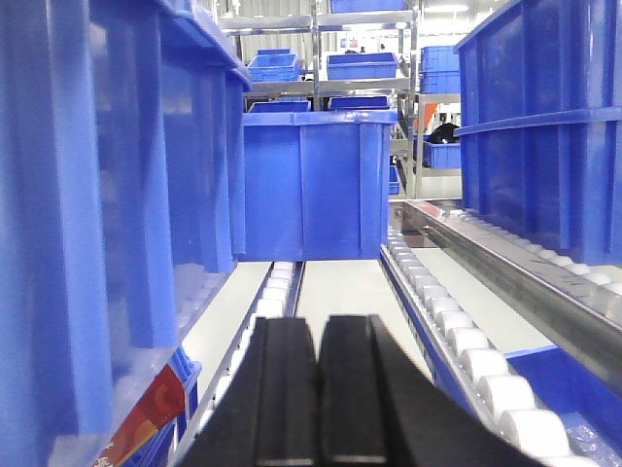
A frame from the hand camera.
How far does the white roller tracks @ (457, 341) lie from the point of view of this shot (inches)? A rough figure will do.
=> 15
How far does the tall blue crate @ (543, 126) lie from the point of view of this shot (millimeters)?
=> 586
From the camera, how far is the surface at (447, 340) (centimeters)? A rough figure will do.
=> 38
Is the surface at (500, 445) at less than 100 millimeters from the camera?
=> yes
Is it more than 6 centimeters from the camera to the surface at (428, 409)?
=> yes
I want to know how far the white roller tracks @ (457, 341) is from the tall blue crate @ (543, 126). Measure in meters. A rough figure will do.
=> 0.34
